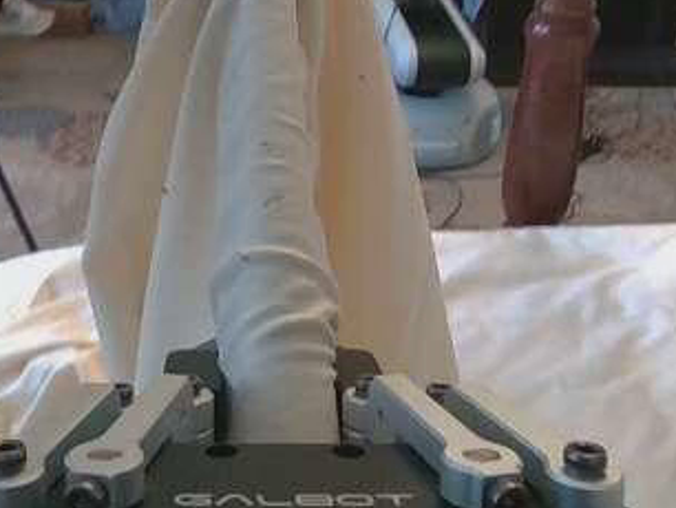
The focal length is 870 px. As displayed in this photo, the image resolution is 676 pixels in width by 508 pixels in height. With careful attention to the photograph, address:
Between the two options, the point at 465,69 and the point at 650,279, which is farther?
the point at 465,69

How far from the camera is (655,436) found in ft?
2.486

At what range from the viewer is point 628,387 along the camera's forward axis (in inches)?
32.04

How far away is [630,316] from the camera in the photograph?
35.99 inches

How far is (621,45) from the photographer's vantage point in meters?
4.029

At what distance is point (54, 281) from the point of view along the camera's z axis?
2.819 feet

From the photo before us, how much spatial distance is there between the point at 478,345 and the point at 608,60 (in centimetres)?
333.7

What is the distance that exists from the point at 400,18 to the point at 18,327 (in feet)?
7.172

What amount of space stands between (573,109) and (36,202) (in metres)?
1.718

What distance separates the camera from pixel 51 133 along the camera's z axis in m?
2.906

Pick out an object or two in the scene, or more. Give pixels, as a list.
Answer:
- clothes (268, 118)

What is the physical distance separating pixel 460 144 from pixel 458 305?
6.473ft

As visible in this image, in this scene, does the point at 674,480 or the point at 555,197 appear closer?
the point at 674,480

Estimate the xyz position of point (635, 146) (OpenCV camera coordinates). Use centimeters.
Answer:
(104.9, -39.0, 321.7)

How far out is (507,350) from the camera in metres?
0.843

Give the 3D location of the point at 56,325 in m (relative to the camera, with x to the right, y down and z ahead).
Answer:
(-0.257, 0.066, 0.774)

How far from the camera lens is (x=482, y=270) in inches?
38.57

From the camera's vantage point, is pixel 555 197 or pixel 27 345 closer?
pixel 27 345
